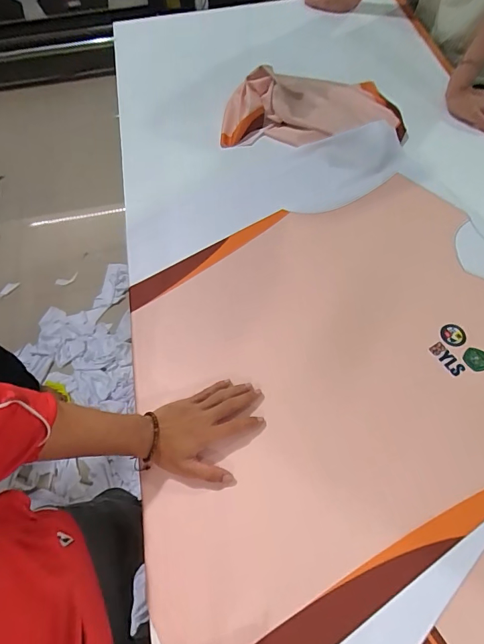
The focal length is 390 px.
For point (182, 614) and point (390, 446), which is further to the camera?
point (390, 446)

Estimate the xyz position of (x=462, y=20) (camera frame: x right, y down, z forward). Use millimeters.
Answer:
(495, -679, 870)

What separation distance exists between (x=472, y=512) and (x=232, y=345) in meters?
0.399

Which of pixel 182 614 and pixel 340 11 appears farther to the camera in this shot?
pixel 340 11

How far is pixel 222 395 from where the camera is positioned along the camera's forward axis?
21.92 inches

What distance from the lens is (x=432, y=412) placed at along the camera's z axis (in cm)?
56.8

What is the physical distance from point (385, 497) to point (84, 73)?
2.651m

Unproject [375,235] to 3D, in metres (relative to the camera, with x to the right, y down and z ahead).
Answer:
(0.227, -0.146, 0.657)

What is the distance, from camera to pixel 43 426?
15.65 inches

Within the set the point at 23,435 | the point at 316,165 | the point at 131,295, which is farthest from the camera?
the point at 316,165

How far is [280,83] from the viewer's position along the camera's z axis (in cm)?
76.2

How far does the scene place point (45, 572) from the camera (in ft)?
1.208

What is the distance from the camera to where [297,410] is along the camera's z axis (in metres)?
0.602

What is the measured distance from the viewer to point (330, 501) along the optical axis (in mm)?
535

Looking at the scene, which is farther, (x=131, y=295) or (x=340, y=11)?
(x=340, y=11)

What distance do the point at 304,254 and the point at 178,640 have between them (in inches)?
22.03

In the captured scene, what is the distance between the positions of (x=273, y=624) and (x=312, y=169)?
714mm

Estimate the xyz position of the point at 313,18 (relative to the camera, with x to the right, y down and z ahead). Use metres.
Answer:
(0.172, -0.731, 0.932)

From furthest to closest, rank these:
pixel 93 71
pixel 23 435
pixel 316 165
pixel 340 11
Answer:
pixel 93 71, pixel 340 11, pixel 316 165, pixel 23 435

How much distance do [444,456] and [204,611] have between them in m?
0.371

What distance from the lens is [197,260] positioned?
0.680 m

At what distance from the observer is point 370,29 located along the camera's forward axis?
960 mm

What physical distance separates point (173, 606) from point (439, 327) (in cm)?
53.4
